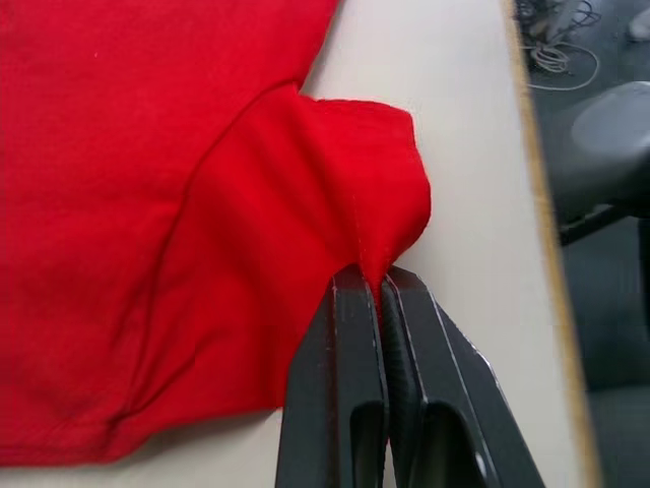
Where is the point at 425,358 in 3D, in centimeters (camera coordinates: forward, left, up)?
(6.3, -1.6, -1.8)

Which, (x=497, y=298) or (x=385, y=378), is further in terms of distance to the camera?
(x=497, y=298)

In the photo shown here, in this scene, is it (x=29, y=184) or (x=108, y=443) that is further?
(x=29, y=184)

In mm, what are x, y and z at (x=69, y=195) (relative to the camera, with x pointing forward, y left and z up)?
(144, 93, 17)

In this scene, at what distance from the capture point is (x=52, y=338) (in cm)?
11.1

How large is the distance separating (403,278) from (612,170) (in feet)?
1.006

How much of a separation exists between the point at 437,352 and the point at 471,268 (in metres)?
0.081

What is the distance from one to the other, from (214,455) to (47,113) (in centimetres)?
15.4

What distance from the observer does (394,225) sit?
9.5 cm

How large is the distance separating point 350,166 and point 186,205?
0.060m

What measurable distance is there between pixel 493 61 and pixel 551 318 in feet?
0.449

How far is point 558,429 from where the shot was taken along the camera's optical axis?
0.368 ft

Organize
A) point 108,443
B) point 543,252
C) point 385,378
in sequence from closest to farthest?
1. point 385,378
2. point 108,443
3. point 543,252

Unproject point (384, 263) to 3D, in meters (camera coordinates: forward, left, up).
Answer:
(0.084, -0.012, -0.004)

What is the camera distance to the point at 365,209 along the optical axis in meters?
0.098

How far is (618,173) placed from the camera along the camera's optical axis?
300 mm

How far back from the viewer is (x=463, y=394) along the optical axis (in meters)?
0.059

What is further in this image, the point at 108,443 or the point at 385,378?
the point at 108,443

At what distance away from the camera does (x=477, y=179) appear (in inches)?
6.31

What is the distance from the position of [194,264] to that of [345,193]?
0.053 m

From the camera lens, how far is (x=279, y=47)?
173mm

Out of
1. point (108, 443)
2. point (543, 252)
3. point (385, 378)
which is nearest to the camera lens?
point (385, 378)

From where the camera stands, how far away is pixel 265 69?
0.543 ft
